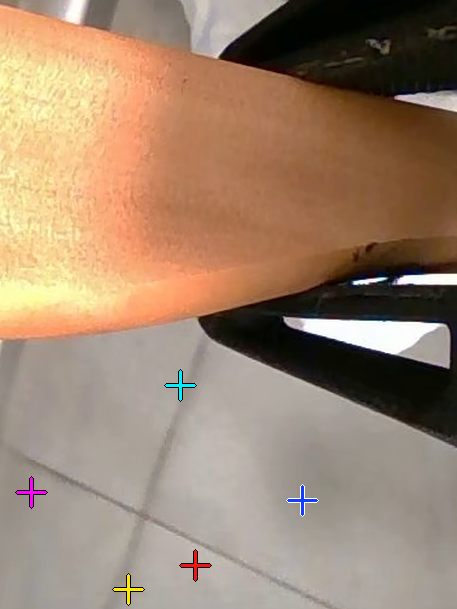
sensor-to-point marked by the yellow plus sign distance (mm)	1202
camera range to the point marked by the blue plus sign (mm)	1073
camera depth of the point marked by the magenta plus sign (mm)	1197
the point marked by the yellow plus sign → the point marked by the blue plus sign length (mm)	325
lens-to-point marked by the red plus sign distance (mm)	1155
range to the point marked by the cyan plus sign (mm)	1072
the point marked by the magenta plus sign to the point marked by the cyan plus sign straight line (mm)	313
